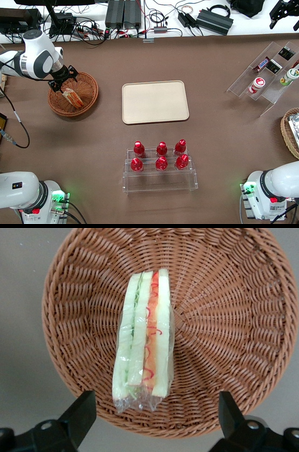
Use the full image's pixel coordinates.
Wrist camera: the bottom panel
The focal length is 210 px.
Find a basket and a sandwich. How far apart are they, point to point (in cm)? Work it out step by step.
Basket: pixel (232, 276), depth: about 26.5 cm
Sandwich: pixel (144, 340), depth: about 19.4 cm
Difference across the image: about 12.7 cm
Depth difference = 26.5 - 19.4 = 7.1 cm
Distance = sqrt(difference across the image^2 + depth difference^2) = sqrt(12.7^2 + 7.1^2) = 14.5 cm
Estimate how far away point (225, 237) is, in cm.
24.2
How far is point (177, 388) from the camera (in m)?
0.297
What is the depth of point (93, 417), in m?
0.146
